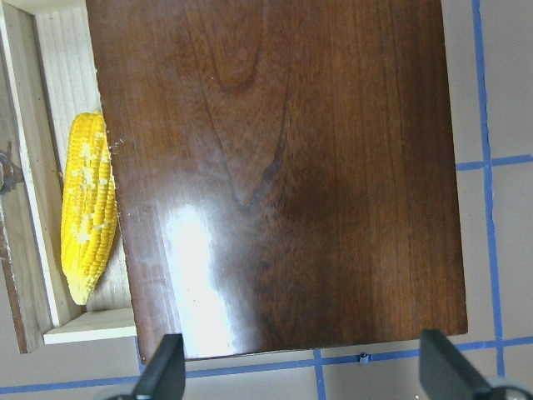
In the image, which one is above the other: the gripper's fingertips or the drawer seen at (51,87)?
the drawer seen at (51,87)

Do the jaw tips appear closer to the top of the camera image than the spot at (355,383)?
yes

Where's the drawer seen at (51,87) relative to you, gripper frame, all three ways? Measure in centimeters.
left: 23.1 cm; up: 14.5 cm; forward: 24.0 cm

